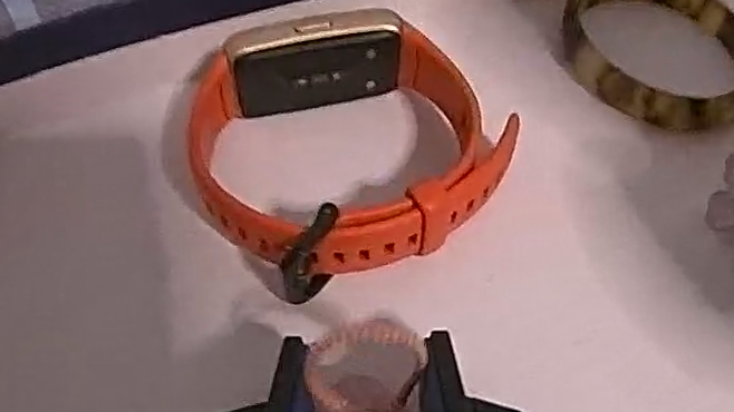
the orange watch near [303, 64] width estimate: 2.7 inches
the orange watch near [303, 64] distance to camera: 6.3 inches
